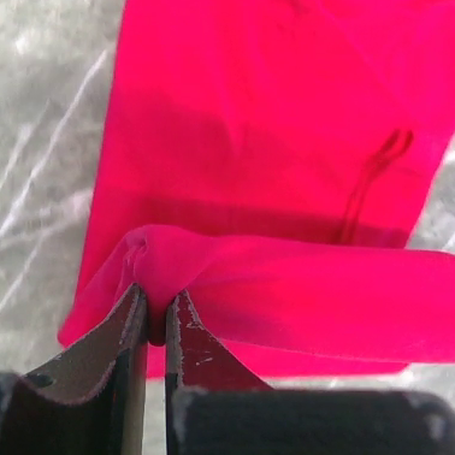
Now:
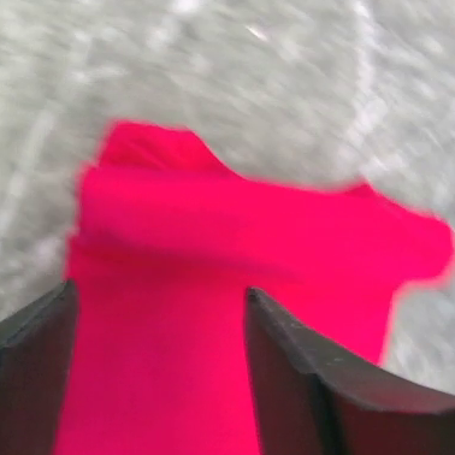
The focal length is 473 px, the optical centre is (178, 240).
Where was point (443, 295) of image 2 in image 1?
out of view
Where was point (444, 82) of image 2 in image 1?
out of view
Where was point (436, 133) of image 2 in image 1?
out of view
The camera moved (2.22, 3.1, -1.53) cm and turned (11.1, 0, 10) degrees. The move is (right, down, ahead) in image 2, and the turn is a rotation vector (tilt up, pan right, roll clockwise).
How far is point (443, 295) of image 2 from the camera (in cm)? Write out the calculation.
Same point in image 1: out of view, so can't triangulate
Estimated depth ~ 39.8 cm
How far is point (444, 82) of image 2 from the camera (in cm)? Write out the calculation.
Same point in image 1: out of view, so can't triangulate
Estimated depth ~ 36.8 cm
